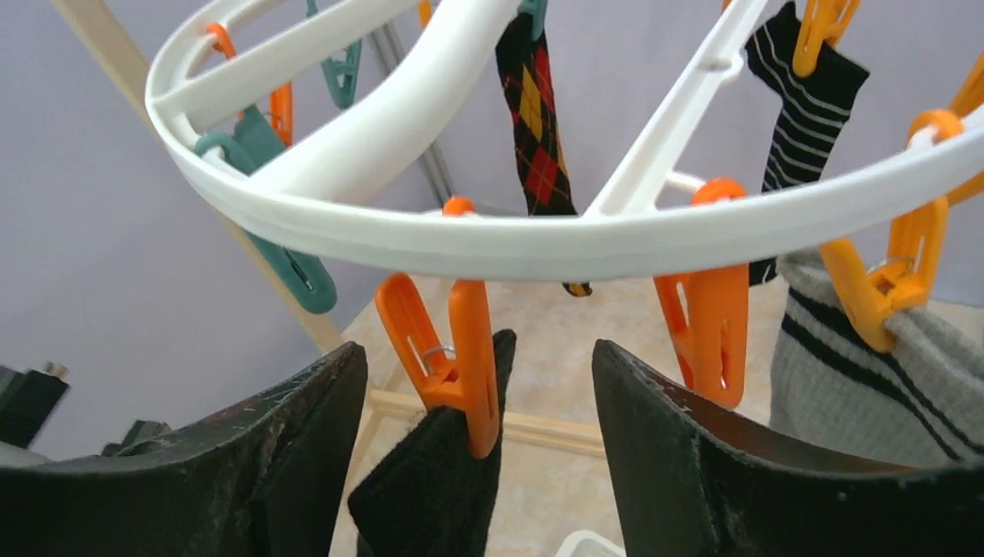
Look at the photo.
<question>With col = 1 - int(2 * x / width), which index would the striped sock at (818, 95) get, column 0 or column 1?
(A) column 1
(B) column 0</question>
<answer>B</answer>
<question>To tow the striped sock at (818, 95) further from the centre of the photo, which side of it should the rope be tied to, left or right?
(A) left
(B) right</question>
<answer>B</answer>
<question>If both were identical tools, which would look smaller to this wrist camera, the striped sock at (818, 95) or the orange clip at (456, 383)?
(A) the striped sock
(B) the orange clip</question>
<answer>A</answer>
